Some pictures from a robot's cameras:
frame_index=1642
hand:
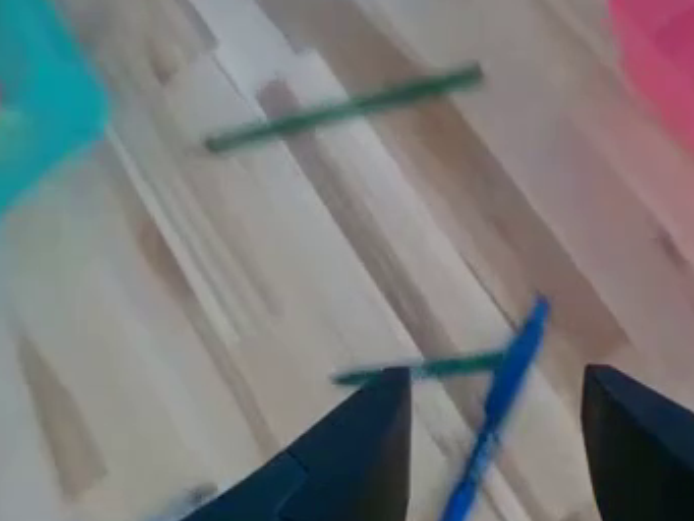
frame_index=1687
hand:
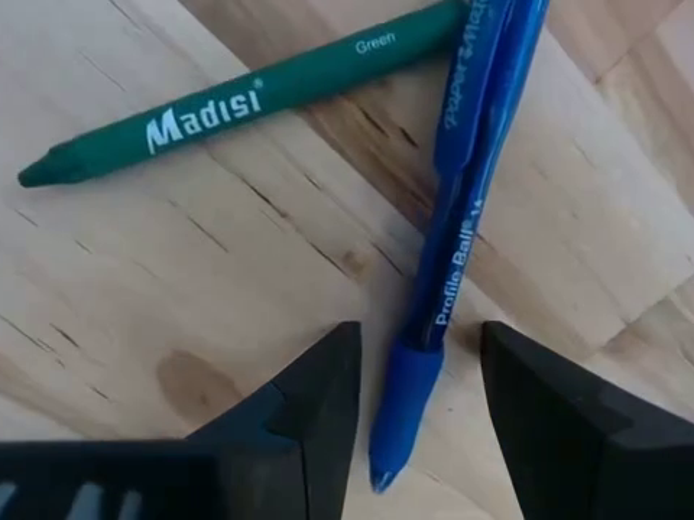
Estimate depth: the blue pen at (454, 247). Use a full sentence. The blue pen at (454, 247) has a depth from the camera of 9 centimeters.
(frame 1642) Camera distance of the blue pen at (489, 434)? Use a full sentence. The blue pen at (489, 434) is at a depth of 31 centimeters.
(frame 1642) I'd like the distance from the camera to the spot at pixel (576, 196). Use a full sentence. The spot at pixel (576, 196) appears at a camera distance of 32 centimeters.
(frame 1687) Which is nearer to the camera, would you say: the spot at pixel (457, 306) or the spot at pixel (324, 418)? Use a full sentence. When the spot at pixel (457, 306) and the spot at pixel (324, 418) are compared by distance to the camera, the closer is the spot at pixel (324, 418).
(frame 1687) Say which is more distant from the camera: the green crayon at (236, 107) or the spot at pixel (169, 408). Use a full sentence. Comparing the green crayon at (236, 107) with the spot at pixel (169, 408), the object at greater depth is the spot at pixel (169, 408).
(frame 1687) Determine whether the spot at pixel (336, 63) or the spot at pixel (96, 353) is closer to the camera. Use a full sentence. Out of the spot at pixel (336, 63) and the spot at pixel (96, 353), closest to the camera is the spot at pixel (336, 63).
